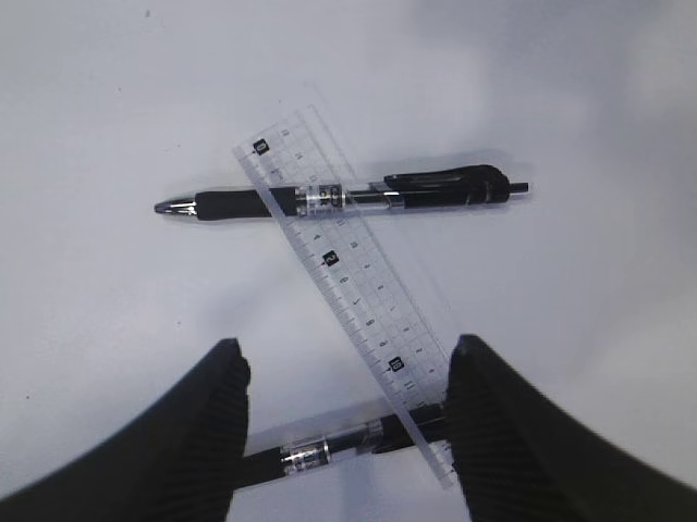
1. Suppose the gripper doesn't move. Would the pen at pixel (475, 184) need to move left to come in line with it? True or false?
True
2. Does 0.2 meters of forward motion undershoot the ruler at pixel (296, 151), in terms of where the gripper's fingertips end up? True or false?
False
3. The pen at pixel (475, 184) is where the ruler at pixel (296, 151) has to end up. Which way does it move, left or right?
right
